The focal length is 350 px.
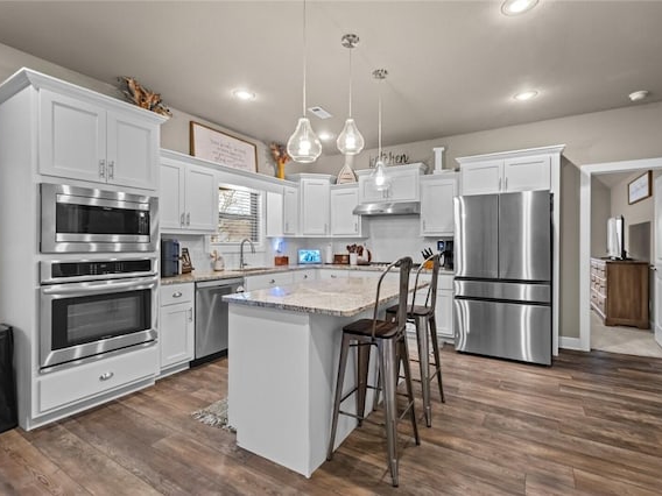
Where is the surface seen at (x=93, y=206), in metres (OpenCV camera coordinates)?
(-1.77, -0.31, 2.66)

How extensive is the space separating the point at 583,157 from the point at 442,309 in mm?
2428

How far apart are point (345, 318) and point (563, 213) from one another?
11.1ft

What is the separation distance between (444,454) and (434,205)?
3226mm

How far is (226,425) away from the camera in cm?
239

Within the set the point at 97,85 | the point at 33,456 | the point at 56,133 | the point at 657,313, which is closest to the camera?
the point at 33,456

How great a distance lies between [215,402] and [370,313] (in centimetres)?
140

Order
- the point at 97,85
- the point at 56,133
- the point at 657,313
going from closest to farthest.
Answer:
the point at 56,133 < the point at 97,85 < the point at 657,313

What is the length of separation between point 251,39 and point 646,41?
294 cm

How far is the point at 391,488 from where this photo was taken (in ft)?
5.80

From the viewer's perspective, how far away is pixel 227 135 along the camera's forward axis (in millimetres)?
4578

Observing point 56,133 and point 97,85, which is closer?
point 56,133

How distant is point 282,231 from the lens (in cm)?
513

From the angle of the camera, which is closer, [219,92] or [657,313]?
[219,92]

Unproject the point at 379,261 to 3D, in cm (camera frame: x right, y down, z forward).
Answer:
(76, 21, 540)

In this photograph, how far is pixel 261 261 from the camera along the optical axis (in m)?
5.05

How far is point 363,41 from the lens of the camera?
2.59 meters

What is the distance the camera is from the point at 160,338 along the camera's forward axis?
124 inches

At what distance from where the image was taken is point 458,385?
304 cm

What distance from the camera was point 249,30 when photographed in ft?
8.24

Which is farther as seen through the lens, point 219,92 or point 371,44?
point 219,92

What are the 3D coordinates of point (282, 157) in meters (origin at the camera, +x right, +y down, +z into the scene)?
(-0.72, -1.35, 5.23)

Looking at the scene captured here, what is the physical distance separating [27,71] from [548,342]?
4833mm
